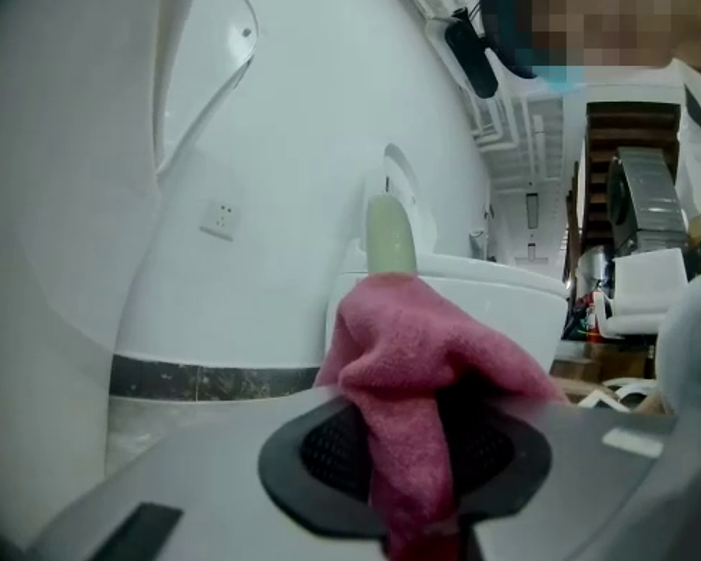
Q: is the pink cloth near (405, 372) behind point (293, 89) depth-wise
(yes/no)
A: No
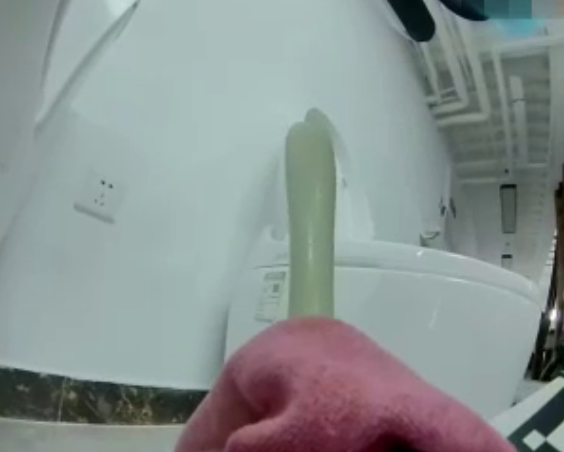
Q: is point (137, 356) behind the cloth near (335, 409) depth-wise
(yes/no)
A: Yes
